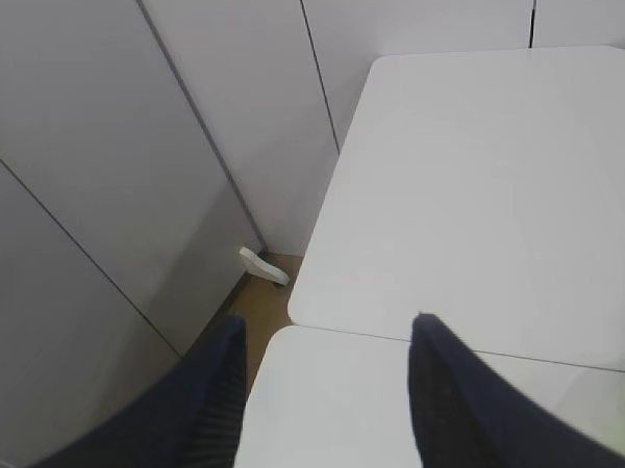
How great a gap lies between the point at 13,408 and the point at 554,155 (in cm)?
103.0

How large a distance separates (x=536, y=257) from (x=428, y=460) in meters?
0.56

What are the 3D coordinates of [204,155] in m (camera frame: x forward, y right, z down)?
(1.338, -0.282, -0.206)

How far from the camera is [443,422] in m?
0.09

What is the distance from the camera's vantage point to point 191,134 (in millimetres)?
1280

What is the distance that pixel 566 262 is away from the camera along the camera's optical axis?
596mm

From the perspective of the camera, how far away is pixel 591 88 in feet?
2.55

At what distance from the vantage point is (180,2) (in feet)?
3.40

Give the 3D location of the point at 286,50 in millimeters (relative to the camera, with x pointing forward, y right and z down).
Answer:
(1048, -53, -380)

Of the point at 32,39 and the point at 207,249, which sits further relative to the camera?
the point at 207,249

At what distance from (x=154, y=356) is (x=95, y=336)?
21.3 cm

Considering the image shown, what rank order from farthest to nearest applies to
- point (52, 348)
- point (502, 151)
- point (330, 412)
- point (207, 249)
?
point (207, 249) > point (52, 348) > point (502, 151) > point (330, 412)

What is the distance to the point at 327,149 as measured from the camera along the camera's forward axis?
1.24m

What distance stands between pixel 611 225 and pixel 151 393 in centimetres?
65.3

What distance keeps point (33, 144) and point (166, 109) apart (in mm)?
327

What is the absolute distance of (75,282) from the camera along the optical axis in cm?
107.8

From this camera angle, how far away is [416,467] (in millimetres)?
497

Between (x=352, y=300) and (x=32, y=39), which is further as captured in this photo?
(x=32, y=39)

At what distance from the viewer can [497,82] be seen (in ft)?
2.76

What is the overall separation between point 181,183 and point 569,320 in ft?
3.21

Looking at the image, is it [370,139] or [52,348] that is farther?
[52,348]

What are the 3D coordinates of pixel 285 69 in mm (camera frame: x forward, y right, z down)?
(1088, -57, -354)

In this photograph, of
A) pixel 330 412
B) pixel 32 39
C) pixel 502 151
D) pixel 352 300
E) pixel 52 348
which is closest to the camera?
pixel 330 412
